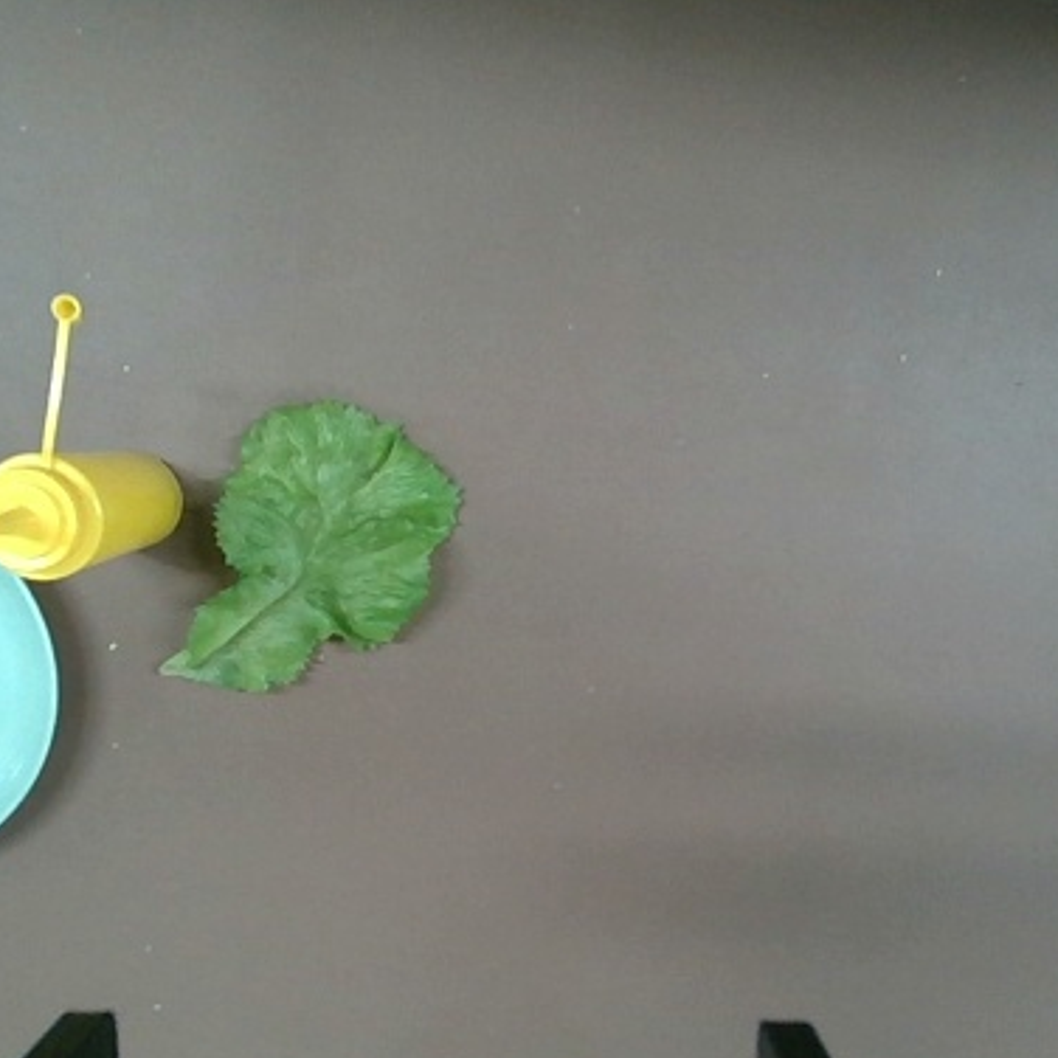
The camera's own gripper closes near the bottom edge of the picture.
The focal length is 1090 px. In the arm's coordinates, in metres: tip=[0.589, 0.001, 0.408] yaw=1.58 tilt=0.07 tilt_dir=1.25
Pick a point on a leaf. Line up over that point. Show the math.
Leaf: at (333, 510)
Spot straight below the gripper: (438, 657)
Gap right in the image: about -0.049 m
Gap up in the image: about 0.076 m
Image right, in the arm's axes = (cos(yaw), sin(yaw)) = (cos(1.58), sin(1.58)) = (-0.009, 1.000)
Image up, in the arm's axes = (-sin(yaw), cos(yaw)) = (-1.000, -0.009)
Move = gap right * image right + gap up * image up = -0.049 * (-0.009, 1.000) + 0.076 * (-1.000, -0.009) = (-0.076, -0.050) m
Target = tip + move = (0.589, 0.001) + (-0.076, -0.050) = (0.513, -0.049) m
Length of the move = sqrt((-0.076)^2 + (-0.050)^2) = 0.091 m
Lined up before moving (within 0.02 m)? 0.091 >= 0.02, so no
